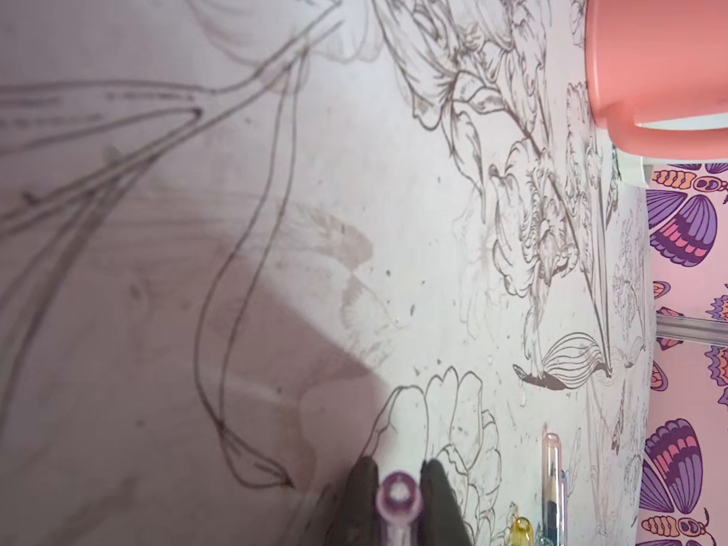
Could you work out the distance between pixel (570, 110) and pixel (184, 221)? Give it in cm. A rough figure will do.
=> 23 centimeters
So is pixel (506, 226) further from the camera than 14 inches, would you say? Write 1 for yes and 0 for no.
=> 0
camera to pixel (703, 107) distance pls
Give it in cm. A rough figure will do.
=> 21 centimeters
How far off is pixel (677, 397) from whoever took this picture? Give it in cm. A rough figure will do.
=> 74 centimeters
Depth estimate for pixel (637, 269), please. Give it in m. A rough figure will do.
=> 0.49 meters
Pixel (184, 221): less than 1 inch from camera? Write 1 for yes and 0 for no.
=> 0
